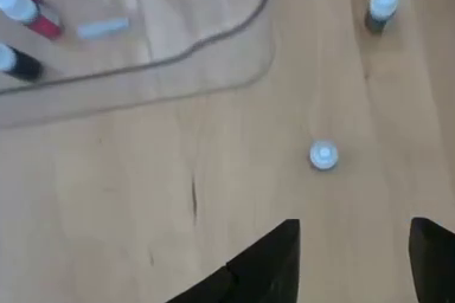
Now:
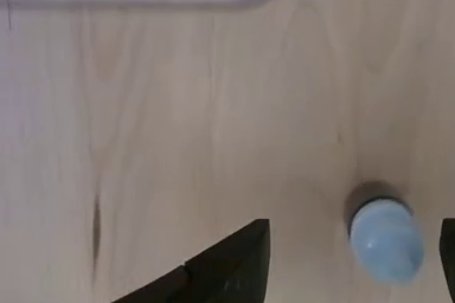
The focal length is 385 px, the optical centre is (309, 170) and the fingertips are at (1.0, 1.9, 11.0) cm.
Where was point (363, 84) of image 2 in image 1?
[305, 104]
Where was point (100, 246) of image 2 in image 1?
[197, 210]
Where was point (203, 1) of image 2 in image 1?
[232, 85]
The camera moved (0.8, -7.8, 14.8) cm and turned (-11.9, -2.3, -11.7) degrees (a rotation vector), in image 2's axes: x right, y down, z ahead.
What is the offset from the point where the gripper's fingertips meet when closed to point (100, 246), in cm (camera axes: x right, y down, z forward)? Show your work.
Same point in image 1: (197, 210)
Lens distortion: small
Without the rotation = (197, 210) rotated by (11.9, 2.3, 11.7) degrees = (215, 108)
Disparity in y = 108 - 246 = -138 px
Pixels from centre = 108 - 170 = -62 px
Depth = (focal length * move down - pixels from centre * move ahead) / disparity = (385 * (-7.8) - (-62) * 14.8) / (-138) = (-3003 - (-917.6)) / (-138) = -2085.4 / (-138) = 15.1 cm
Right of the camera = (x - centre x) * depth / focal length = (100 - 309) * 15.1 / 385 = -8.2 cm
Down from the camera = (y - centre y) * depth / focal length = (246 - 170) * 15.1 / 385 = 3.0 cm
From the fingertips = (right, down, depth) - fingertips = (-8.2, 3.0, 15.1) - (1.0, 1.9, 11.0) = (-9.2, 1.1, 4.1) cm
If I closed now, would that point be between the fingertips? no
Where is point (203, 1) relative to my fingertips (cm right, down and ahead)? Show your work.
Same point in image 1: (232, 85)
Lens distortion: small
Without the rotation = (232, 85) rotated by (11.9, 2.3, 11.7) degrees = (271, -17)
Disparity in x = 271 - 203 = 68 px
Pixels from centre = 271 - 309 = -38 px
Depth = (focal length * move right - pixels from centre * move ahead) / disparity = (385 * 0.8 - (-38) * 14.8) / 68 = (308 - (-562.4)) / 68 = 870.4 / 68 = 12.8 cm
Right of the camera = (x - centre x) * depth / focal length = (203 - 309) * 12.8 / 385 = -3.5 cm
Down from the camera = (y - centre y) * depth / focal length = (1 - 170) * 12.8 / 385 = -5.6 cm
From the fingertips = (right, down, depth) - fingertips = (-3.5, -5.6, 12.8) - (1.0, 1.9, 11.0) = (-4.5, -7.5, 1.8) cm
If I closed now, would that point be between the fingertips? no
